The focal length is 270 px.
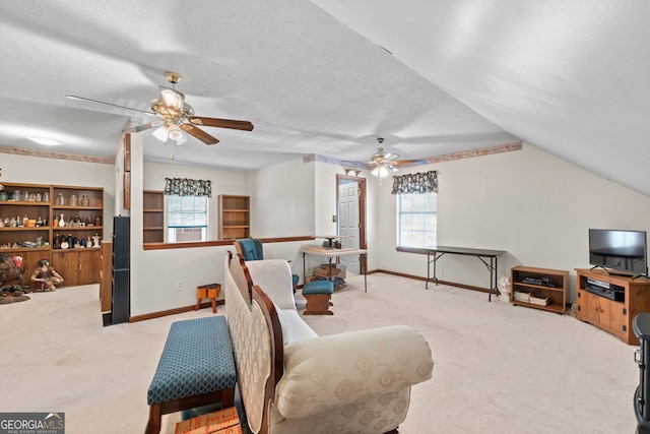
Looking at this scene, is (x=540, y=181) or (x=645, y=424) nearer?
(x=645, y=424)

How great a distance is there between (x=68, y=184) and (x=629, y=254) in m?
8.75

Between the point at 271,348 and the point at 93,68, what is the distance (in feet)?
8.75

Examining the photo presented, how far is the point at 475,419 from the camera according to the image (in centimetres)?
178

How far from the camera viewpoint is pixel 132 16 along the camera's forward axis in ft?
5.22

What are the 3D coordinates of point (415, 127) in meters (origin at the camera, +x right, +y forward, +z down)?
(1.20, 3.63, -1.18)

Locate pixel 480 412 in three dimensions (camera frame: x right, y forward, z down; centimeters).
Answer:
(105, 185, 131)

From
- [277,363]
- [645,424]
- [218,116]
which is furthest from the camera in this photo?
[218,116]

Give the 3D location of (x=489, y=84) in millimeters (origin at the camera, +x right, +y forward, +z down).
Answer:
(1136, 1898, -914)

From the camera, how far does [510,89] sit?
1845 mm

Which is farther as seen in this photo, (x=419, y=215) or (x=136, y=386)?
(x=419, y=215)

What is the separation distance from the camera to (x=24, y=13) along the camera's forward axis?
5.23 feet

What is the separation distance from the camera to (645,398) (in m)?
1.33

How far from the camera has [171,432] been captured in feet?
5.53

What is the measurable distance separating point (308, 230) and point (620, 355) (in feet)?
14.1

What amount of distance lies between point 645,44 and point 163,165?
705cm

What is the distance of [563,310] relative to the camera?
365cm

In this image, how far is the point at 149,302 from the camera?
3.54 metres

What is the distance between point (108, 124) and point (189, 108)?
2.13m

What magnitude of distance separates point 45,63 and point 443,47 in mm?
2922

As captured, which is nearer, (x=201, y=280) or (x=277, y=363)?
(x=277, y=363)

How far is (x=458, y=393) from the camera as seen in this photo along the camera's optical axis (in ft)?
6.68

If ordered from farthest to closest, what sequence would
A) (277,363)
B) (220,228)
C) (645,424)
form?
(220,228) > (645,424) > (277,363)
